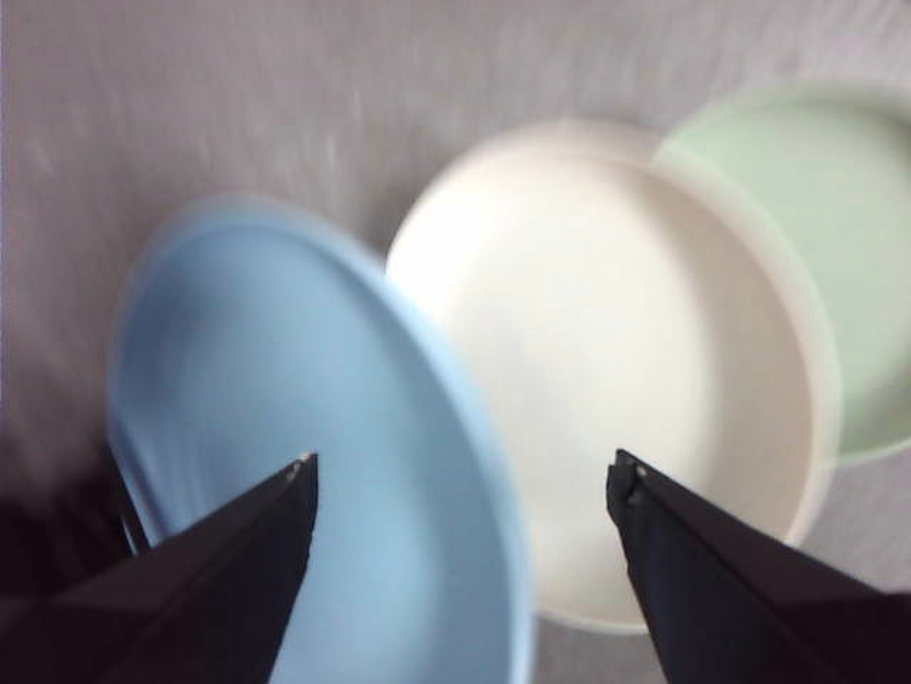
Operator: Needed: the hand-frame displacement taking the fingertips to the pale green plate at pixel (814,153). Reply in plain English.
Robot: Shift 17.8 centimeters right, 4.6 centimeters up and 23.1 centimeters forward.
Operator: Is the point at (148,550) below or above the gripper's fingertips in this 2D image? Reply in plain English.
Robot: In the 2D image, the point at (148,550) is below the gripper's fingertips.
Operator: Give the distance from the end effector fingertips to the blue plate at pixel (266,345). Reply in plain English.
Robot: That's about 12.5 centimeters.
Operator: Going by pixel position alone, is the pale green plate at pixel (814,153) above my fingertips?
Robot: Yes.
